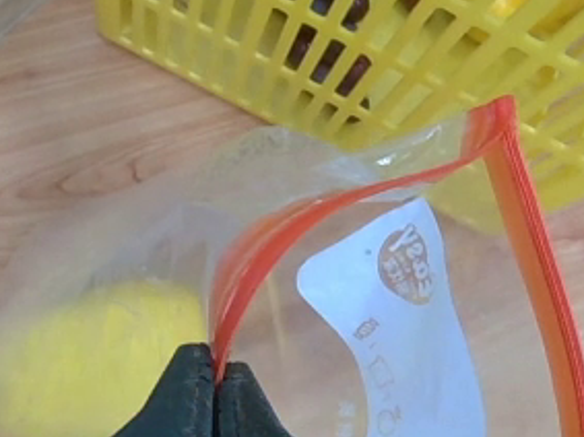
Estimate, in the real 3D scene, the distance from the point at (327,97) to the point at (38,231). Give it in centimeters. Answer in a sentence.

The 3D distance between the point at (327,97) and the point at (38,231) comes to 15.9 centimeters.

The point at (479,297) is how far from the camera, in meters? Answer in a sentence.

The point at (479,297) sits 0.462 meters from the camera.

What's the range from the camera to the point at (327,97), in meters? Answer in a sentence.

The point at (327,97) has a depth from the camera of 0.402 meters.

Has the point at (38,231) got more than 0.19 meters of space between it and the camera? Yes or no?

Yes

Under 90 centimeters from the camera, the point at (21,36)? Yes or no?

Yes

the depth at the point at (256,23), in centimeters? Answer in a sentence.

The point at (256,23) sits 37.1 centimeters from the camera.

